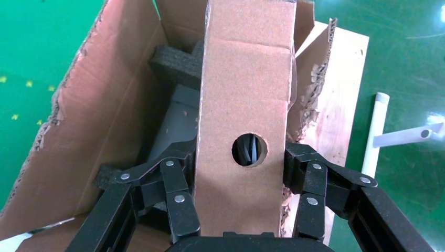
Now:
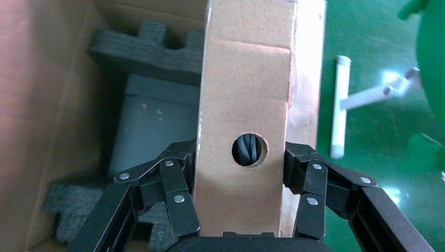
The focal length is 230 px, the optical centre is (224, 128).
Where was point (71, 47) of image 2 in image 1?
[138, 57]
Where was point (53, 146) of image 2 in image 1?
[109, 134]
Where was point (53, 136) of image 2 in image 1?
[111, 126]
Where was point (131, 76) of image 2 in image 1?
[179, 86]
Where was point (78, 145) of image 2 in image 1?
[127, 137]
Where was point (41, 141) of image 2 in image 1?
[103, 128]
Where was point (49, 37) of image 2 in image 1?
[126, 48]
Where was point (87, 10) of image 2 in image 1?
[155, 29]
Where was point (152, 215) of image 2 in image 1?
hidden
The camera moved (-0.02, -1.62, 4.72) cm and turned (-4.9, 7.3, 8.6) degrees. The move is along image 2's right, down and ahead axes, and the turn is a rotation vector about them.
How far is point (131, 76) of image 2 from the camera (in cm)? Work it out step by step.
In image 1: (179, 86)
Lens distortion: small
Corrected for the turn = (179, 86) rotated by (4.9, -7.3, -8.6) degrees = (139, 73)
Shift in x = 139 - 131 = 8 px, too small to triangulate
Depth ~ 47.9 cm
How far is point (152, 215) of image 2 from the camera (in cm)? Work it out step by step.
In image 1: hidden, so can't triangulate
Depth ~ 36.6 cm
